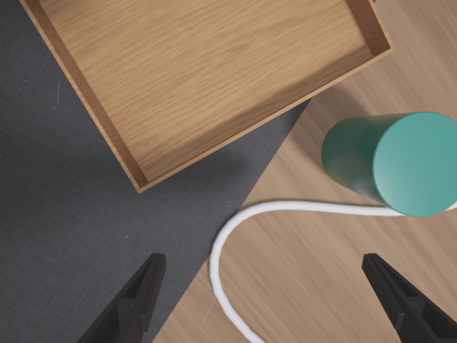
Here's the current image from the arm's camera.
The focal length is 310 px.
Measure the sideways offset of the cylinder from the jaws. Looks like 6.7 centimeters to the right.
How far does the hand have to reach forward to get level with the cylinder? The cylinder: 3.8 centimeters.
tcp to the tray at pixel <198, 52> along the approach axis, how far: 12.0 centimeters or so.
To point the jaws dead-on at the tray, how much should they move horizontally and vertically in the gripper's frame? Move 3.5 centimeters to the left and 7.0 centimeters up.
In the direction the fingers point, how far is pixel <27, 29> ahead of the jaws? I'd say 12.0 centimeters.
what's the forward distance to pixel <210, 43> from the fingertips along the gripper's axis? About 12.1 centimeters.
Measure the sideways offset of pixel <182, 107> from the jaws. Approximately 4.6 centimeters to the left.
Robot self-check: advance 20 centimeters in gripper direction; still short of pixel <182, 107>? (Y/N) N.
